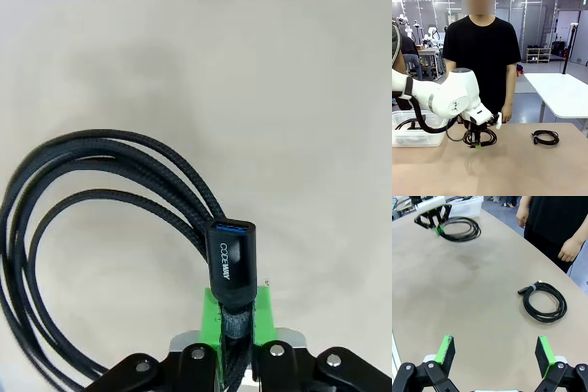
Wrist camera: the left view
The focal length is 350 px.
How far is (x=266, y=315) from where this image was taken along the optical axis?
0.12m

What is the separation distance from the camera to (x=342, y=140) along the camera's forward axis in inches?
8.21

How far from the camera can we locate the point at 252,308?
129 mm

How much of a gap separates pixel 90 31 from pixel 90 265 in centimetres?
18.0

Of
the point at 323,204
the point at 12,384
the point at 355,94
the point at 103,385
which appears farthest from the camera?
the point at 12,384

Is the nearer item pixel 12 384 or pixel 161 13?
pixel 161 13

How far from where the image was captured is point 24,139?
0.27 meters

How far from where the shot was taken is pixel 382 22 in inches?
7.24

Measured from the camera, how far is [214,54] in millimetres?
216

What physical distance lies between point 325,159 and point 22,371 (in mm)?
385

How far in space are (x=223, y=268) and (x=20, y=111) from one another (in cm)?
22.8

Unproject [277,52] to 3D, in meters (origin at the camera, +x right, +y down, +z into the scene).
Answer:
(0.049, -0.091, 0.206)

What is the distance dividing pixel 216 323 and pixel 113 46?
197 mm

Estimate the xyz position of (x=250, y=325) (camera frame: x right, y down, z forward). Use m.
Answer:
(0.021, 0.050, 0.130)

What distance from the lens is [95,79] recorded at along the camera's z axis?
9.40 inches

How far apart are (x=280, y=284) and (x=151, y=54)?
184 millimetres

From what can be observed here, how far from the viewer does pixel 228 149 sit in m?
0.23

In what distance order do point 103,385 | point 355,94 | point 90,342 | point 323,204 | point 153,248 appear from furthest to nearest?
point 90,342, point 153,248, point 323,204, point 355,94, point 103,385

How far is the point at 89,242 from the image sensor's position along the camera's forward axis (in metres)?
0.27

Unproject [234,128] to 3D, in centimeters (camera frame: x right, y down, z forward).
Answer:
(2.4, -4.3, 22.4)

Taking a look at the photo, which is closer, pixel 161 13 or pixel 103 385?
pixel 103 385

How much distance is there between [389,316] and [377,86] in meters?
0.17
